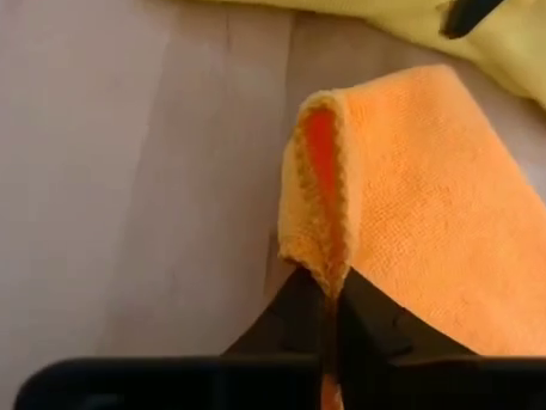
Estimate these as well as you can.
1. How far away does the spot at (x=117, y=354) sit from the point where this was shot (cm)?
around 10.8 centimetres
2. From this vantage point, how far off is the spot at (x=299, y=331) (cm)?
around 6.6 centimetres
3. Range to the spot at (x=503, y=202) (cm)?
around 16.1 centimetres
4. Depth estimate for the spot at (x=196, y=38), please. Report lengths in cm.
around 15.1 centimetres
